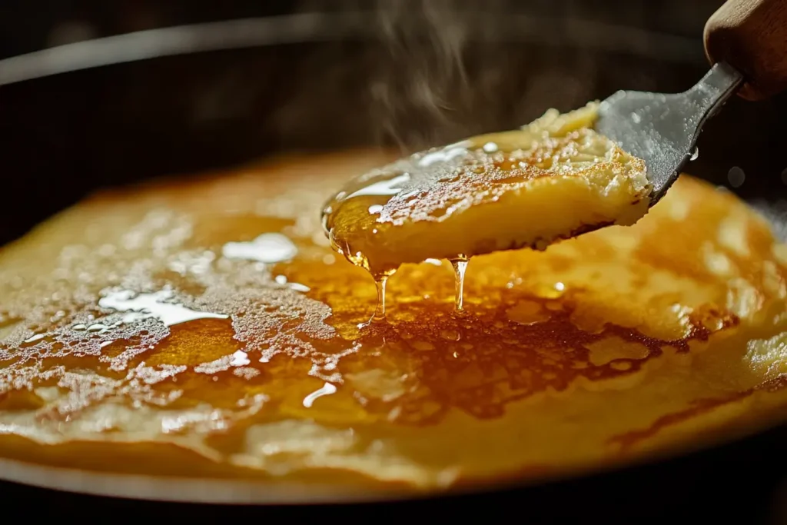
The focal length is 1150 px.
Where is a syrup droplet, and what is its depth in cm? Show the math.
Pixel: (459, 281)
Edge pixels: (459, 255), (459, 310)
Apparent span = 310 - 255 = 55 px
True span ~ 1.6 cm
Distance from the camera = focal length * true span / apparent span = 1150 * 1.6 / 55 = 33.5 cm
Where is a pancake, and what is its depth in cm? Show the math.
Pixel: (489, 194)
Edge pixels: (326, 230), (642, 164)
Apparent span = sqrt((642 - 326)**2 + (230 - 164)**2) = 323 px
True span ~ 9.1 cm
Distance from the camera = focal length * true span / apparent span = 1150 * 9.1 / 323 = 32.4 cm
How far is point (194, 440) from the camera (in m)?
0.293
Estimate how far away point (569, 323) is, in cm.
33.6
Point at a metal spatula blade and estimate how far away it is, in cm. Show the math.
Pixel: (665, 124)
Edge pixels: (623, 149), (742, 74)
Apparent span = sqrt((742 - 623)**2 + (149 - 74)**2) = 141 px
True span ~ 4.2 cm
Distance from the camera = focal length * true span / apparent span = 1150 * 4.2 / 141 = 34.3 cm
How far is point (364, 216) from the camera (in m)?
0.330
